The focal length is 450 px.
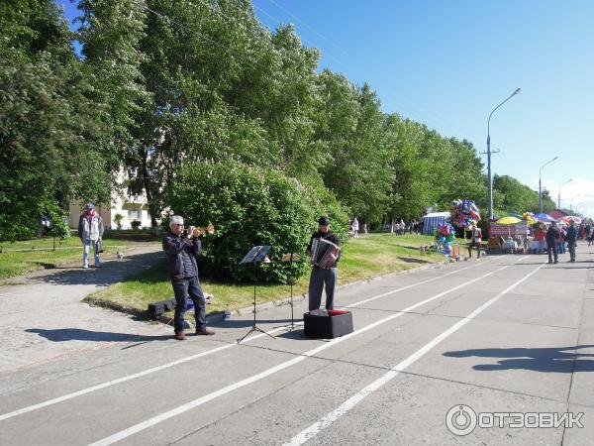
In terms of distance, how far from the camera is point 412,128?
58.5 meters

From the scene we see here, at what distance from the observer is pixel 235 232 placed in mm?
11914

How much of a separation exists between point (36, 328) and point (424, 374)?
636 cm

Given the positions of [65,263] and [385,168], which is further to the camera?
[385,168]

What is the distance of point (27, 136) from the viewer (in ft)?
36.2

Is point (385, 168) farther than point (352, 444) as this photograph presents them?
Yes

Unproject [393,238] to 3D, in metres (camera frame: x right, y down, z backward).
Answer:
(7.54, 1.20, -35.41)

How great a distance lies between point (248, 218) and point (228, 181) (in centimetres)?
120

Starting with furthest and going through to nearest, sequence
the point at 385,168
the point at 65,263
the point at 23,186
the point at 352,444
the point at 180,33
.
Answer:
the point at 385,168, the point at 180,33, the point at 65,263, the point at 23,186, the point at 352,444

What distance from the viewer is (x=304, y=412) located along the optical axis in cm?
447

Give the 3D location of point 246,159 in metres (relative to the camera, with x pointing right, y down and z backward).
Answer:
(-2.82, -3.53, -25.08)

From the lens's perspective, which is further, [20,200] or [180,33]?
[180,33]

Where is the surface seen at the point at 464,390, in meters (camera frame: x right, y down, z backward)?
(1.85, 1.83, -4.98)

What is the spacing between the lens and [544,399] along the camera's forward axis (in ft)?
15.4

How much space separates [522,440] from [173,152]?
26149 mm

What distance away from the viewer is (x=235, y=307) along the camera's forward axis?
386 inches

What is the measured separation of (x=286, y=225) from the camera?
11930mm

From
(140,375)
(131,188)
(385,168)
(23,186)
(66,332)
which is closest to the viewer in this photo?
(140,375)

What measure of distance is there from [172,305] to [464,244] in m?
31.7

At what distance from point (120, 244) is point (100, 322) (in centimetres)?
1520

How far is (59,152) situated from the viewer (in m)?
11.8

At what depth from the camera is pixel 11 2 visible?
701 inches

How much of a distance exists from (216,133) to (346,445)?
73.1ft
